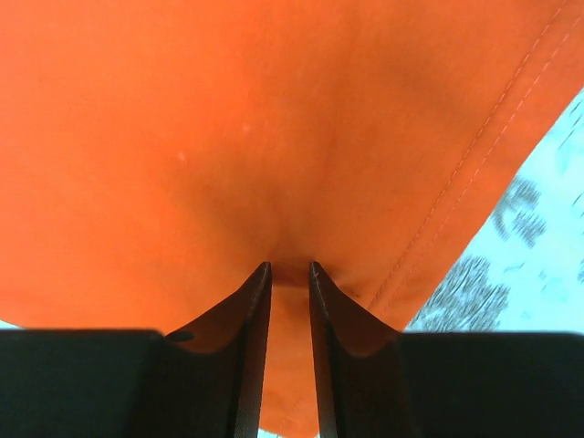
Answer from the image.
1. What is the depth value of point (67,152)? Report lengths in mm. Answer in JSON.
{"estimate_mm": 138}
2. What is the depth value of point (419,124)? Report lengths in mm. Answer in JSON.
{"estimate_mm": 116}
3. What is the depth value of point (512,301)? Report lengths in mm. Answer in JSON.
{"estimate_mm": 146}
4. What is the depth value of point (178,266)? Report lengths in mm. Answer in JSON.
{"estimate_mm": 155}
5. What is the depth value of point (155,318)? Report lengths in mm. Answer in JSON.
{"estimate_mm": 170}
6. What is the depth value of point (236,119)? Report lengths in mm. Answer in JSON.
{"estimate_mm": 124}
